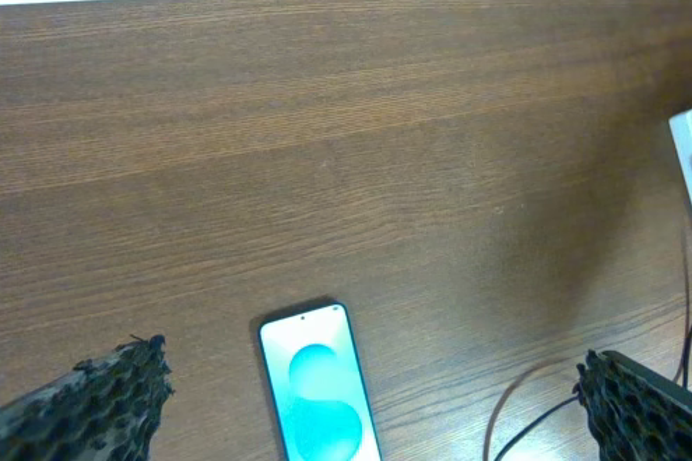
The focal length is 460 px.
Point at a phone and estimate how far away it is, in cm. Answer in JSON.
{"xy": [320, 398], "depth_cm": 37.3}
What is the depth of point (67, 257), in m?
0.341
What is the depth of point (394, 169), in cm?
43.2
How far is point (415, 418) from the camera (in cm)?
40.4
